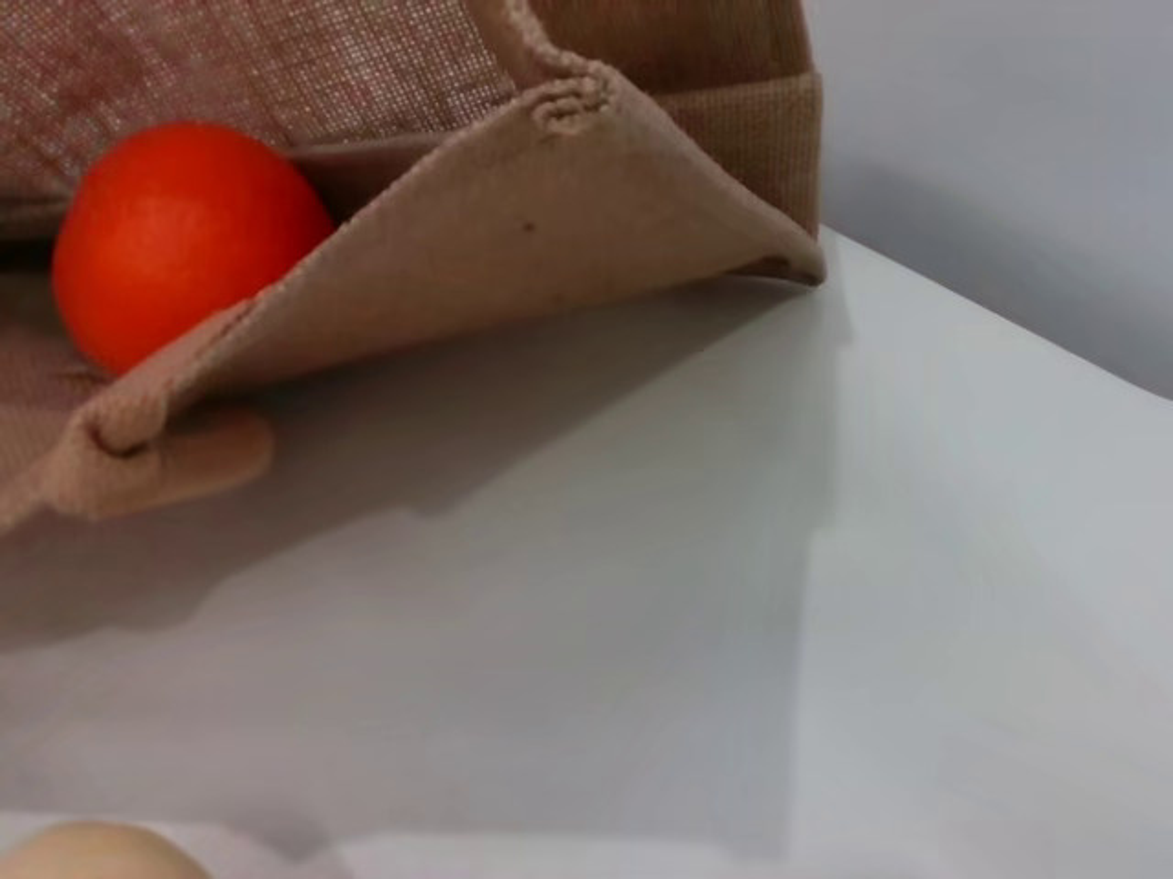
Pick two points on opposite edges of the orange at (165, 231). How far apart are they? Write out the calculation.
True size ~ 7.2 cm
Edges: (55, 297), (285, 161)
Size in the image = sqrt((285 - 55)**2 + (297 - 161)**2) = 267 px
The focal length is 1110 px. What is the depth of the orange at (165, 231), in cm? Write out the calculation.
Depth = focal length * true size / size in the image = 1110 * 7.2 / 267 = 29.9 cm
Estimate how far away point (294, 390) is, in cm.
32.8
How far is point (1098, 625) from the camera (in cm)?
26.3
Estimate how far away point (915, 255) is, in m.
0.386
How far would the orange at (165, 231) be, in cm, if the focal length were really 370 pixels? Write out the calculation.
Depth = focal length * true size / size in the image = 370 * 7.2 / 267 = 10.0 cm
